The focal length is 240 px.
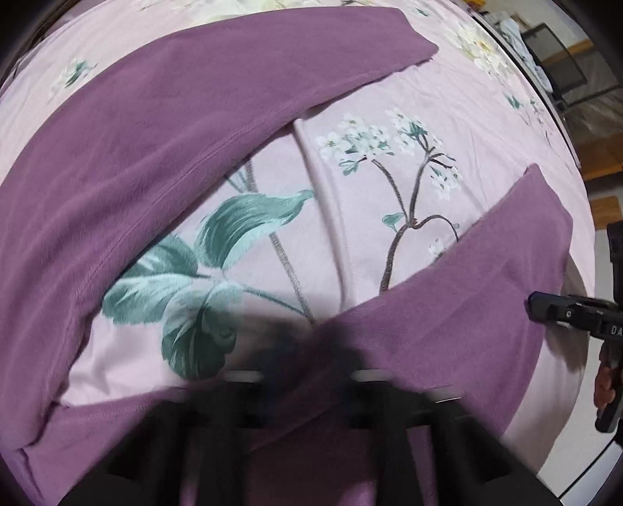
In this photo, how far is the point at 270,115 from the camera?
0.443 ft

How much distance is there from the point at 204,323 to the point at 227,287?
0.023 meters

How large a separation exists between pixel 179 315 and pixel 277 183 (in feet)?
0.306

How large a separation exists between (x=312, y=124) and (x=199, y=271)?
0.124 m

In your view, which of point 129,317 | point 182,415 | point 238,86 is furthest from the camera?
point 238,86

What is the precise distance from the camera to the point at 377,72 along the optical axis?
0.173 metres

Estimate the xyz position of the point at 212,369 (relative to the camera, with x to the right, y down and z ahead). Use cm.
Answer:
(-5.1, 5.4, 11.1)

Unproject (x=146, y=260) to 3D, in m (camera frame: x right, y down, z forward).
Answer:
(-0.091, -0.003, 0.112)

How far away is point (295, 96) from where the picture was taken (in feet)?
0.474

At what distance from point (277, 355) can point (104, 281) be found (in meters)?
0.106

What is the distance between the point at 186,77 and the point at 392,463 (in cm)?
25.2

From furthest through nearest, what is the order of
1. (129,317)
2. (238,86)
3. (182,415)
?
1. (238,86)
2. (129,317)
3. (182,415)

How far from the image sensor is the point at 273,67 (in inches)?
5.84

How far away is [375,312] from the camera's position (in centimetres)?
12.8

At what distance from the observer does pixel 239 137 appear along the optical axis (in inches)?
4.97

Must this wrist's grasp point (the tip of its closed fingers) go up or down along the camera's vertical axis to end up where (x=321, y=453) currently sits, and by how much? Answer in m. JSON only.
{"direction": "down", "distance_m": 0.072}

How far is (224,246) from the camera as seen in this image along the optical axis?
0.124m

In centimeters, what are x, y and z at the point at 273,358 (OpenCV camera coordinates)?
(-1.9, 4.8, 11.8)

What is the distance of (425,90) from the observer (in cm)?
19.2

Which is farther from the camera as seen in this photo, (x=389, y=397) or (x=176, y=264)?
(x=176, y=264)

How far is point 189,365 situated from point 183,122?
151 millimetres

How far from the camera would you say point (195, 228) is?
0.122 metres

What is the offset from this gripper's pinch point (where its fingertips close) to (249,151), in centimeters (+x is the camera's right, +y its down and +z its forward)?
(-3.7, -10.6, 0.3)

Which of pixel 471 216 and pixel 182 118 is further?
pixel 471 216

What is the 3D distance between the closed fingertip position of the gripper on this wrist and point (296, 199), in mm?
75

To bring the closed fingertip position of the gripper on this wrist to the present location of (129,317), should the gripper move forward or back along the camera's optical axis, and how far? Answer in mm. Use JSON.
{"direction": "back", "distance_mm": 27}

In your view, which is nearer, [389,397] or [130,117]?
[389,397]
